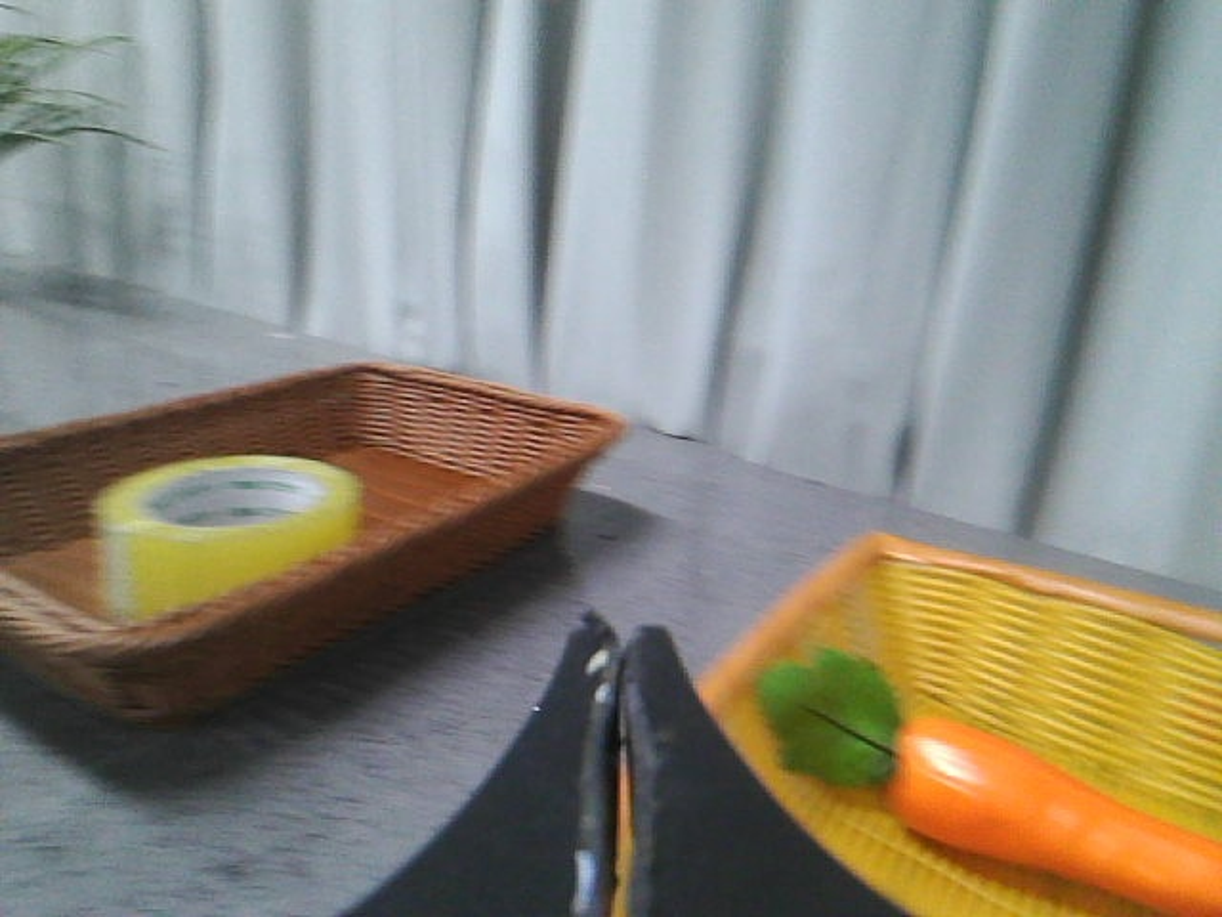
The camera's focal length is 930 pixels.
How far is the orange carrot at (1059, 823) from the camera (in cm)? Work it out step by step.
Real size: about 3.0 cm
Endpoints: (1043, 868), (1076, 780)
Size in the image = sqrt((1076 - 1043)^2 + (868 - 780)^2) = 94 px
Depth = focal length * real size / size in the image = 930 * 3.0 / 94 = 29.7 cm
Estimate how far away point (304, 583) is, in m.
0.362
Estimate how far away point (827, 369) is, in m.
0.650
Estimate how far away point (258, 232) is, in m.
1.033
